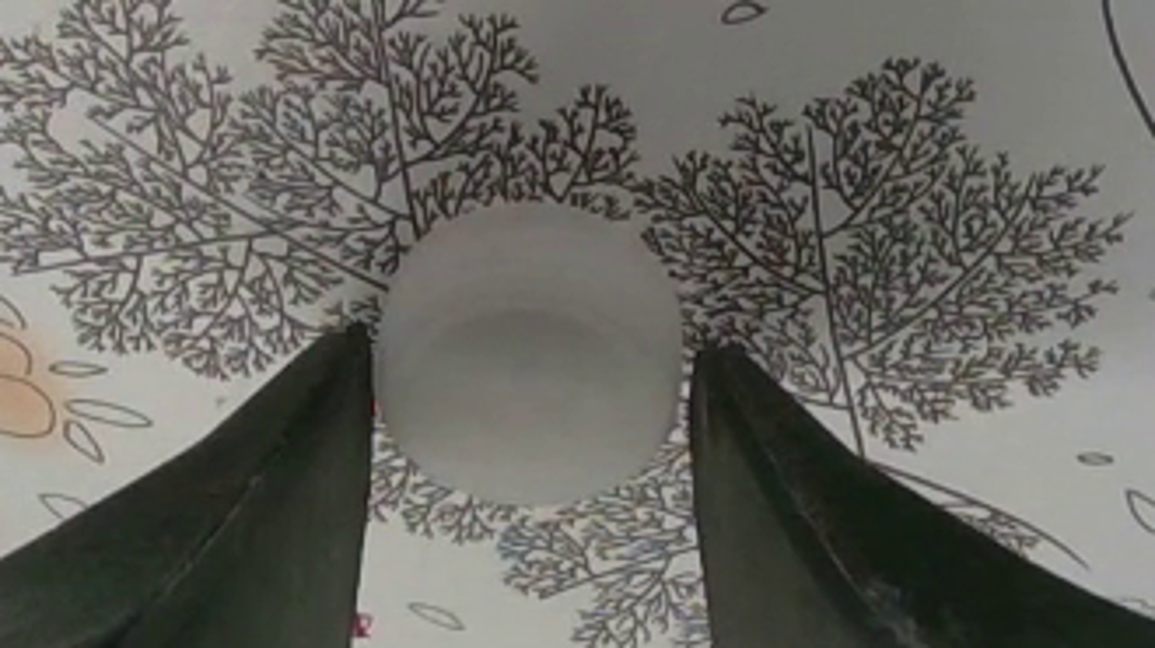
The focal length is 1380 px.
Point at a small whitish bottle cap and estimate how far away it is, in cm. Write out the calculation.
Pixel: (530, 352)
Opposite edges: (380, 335), (679, 373)
Size in pixels = √((679 - 380)² + (373 - 335)²) = 301 px
Real size ≈ 3.1 cm
Depth = focal length · real size / size in pixels = 1380 · 3.1 / 301 = 14.2 cm
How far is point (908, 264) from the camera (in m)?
0.14
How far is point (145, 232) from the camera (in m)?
0.15
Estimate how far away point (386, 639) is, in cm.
18.2
